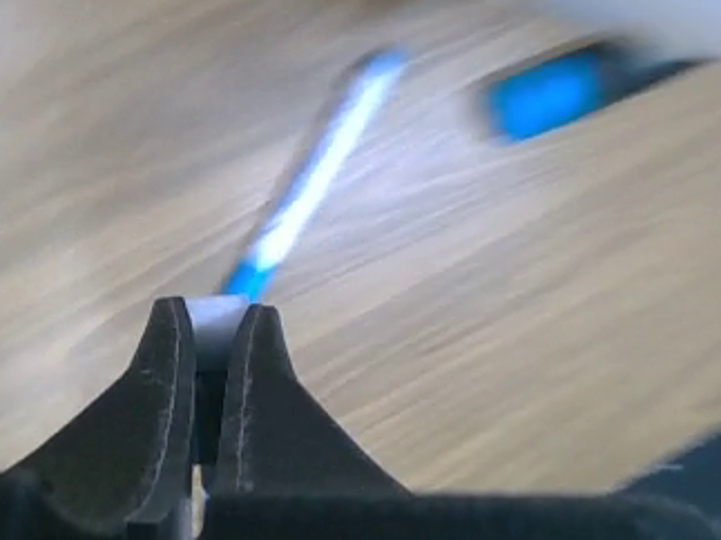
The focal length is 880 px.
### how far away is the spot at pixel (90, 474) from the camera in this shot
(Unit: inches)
~3.0 in

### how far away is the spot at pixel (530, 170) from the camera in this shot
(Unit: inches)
~15.1 in

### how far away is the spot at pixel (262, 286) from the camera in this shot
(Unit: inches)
~13.4 in

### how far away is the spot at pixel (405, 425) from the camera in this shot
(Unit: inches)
~15.2 in

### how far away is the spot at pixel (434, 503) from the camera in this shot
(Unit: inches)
~1.4 in

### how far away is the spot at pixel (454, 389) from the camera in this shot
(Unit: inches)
~15.4 in

